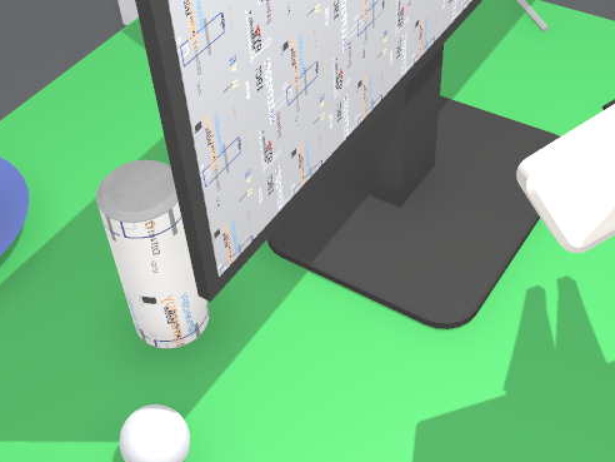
[request] Camera distance of the monitor located at (323,43) in cm?
[reply] 45.1 cm
[request] Please report the distance between the lens and the ball located at (154,441). Measure in cm.
[reply] 51.4 cm
[request] What margin of depth does pixel (521,224) have over the can located at (151,253) in cm?
[reply] 12.7 cm
[request] In terms of distance from the camera, does pixel (383,204) exceed pixel (508,60)?
[reply] No
[request] what's the real distance the monitor located at (323,43) to the can located at (151,253)
Measure in cm.
[reply] 17.1 cm
[request] Tell me how far into the scene pixel (478,46) sits, measured from the camera. Measure in cm.
[reply] 82.9 cm
